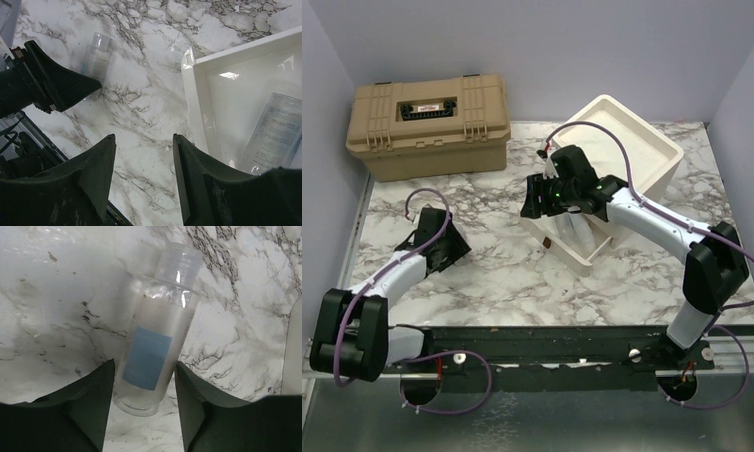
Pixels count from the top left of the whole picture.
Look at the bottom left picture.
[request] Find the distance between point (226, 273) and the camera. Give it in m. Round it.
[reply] 0.16 m.
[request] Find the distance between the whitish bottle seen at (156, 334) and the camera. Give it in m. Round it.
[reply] 0.12 m.
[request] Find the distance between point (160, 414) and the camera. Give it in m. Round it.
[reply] 0.20 m.
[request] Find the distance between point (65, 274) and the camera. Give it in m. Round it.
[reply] 0.12 m.
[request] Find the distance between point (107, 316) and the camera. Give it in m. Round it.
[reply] 0.14 m.
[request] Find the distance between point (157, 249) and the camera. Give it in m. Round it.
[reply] 0.13 m.
